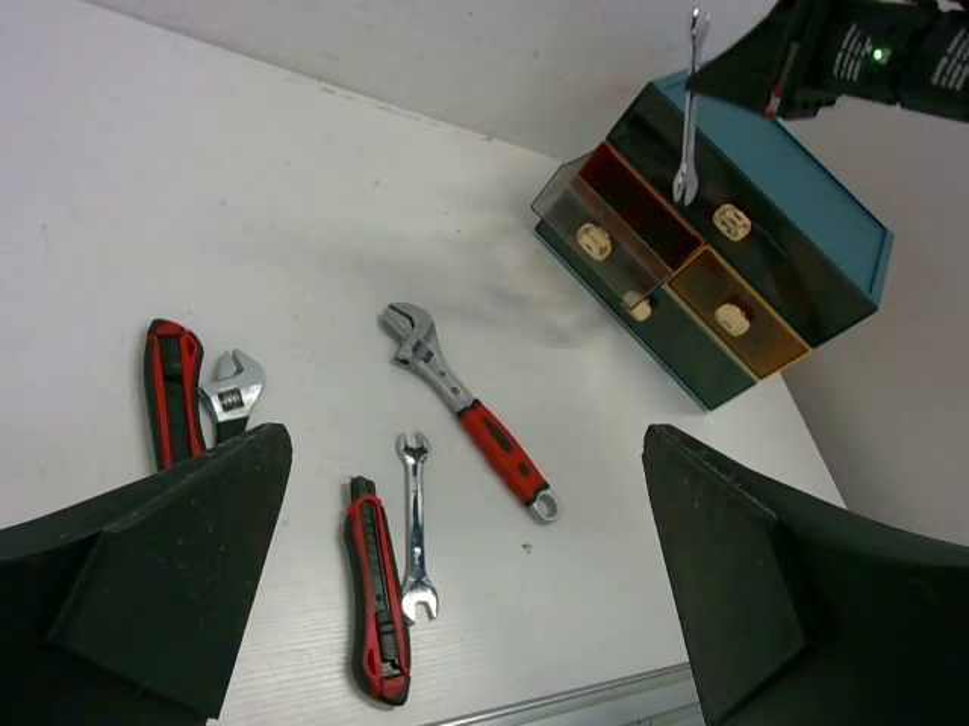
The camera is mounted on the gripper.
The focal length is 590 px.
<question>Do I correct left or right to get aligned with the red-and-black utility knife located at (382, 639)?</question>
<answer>Left.</answer>
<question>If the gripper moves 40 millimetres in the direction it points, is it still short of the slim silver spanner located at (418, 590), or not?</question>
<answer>Yes.</answer>
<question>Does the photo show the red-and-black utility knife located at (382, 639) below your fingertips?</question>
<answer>Yes.</answer>
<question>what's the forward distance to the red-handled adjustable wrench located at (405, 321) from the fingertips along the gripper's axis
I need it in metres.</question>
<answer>0.309 metres.</answer>
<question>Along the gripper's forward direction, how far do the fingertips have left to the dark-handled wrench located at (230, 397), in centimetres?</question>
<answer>18.3 centimetres.</answer>
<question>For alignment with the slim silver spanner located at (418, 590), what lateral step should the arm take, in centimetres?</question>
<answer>4.7 centimetres left.</answer>
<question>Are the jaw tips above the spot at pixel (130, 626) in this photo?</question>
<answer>Yes.</answer>
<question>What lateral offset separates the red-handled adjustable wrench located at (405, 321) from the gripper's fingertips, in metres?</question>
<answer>0.073 metres left.</answer>
